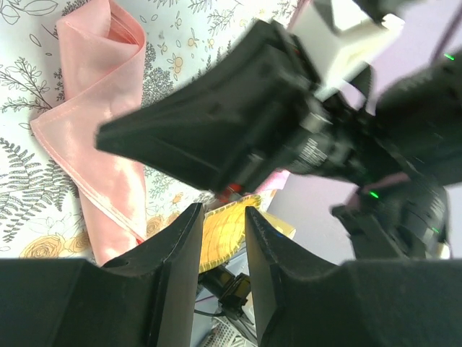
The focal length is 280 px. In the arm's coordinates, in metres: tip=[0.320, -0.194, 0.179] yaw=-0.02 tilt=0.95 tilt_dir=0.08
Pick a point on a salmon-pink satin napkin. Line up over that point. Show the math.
Salmon-pink satin napkin: at (102, 39)
Going straight down, the gripper lands at: (124, 152)
Gap right in the image ≈ 0.035 m, after correcting for the viewing angle (in raw pixels, the point is left of the landing spot)
Gap up in the image ≈ 0.050 m
Image right, in the arm's axes = (cos(yaw), sin(yaw)) = (cos(-0.02), sin(-0.02)) = (1.000, -0.020)
Image up, in the arm's axes = (-sin(yaw), cos(yaw)) = (0.020, 1.000)
Move = gap right × image right + gap up × image up = 0.035 × (1.000, -0.020) + 0.050 × (0.020, 1.000) = (0.036, 0.049) m
New position = tip + move = (0.320, -0.194) + (0.036, 0.049) = (0.356, -0.145) m
Distance to move = √(0.036² + 0.049²) = 0.061 m
Lined up to begin with (within 0.02 m)? 0.061 ≥ 0.02, so no
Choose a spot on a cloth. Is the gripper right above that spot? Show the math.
Cloth: at (191, 34)
Going straight down, the gripper lands at: (124, 152)
Gap right in the image ≈ 0.151 m
Gap up in the image ≈ 0.016 m
Image right, in the arm's axes = (cos(yaw), sin(yaw)) = (cos(-0.02), sin(-0.02)) = (1.000, -0.020)
Image up, in the arm's axes = (-sin(yaw), cos(yaw)) = (0.020, 1.000)
Move = gap right × image right + gap up × image up = 0.151 × (1.000, -0.020) + 0.016 × (0.020, 1.000) = (0.151, 0.013) m
New position = tip + move = (0.320, -0.194) + (0.151, 0.013) = (0.471, -0.181) m
Distance to move = √(0.151² + 0.013²) = 0.152 m
Lined up (within 0.02 m)? 0.152 ≥ 0.02, so no
